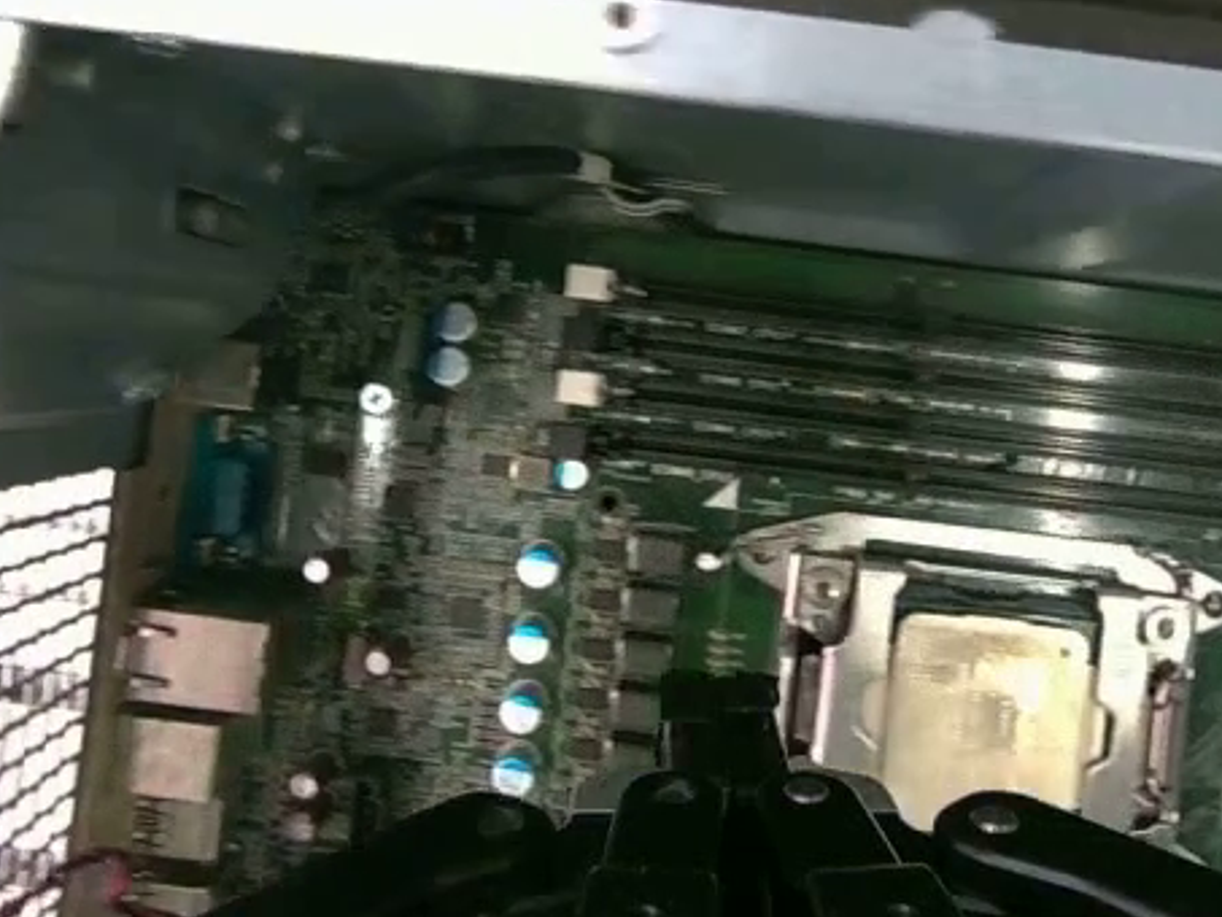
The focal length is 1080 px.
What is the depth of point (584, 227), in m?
0.220
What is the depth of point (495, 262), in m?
0.221
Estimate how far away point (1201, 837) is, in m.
0.217
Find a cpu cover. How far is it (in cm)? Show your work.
Location: (824, 686)
Edge pixels: (781, 657), (1186, 704)
Apparent size = sqrt((1186 - 781)^2 + (704 - 657)^2) = 408 px
Real size: about 8.2 cm
Depth = focal length * real size / apparent size = 1080 * 8.2 / 408 = 21.7 cm
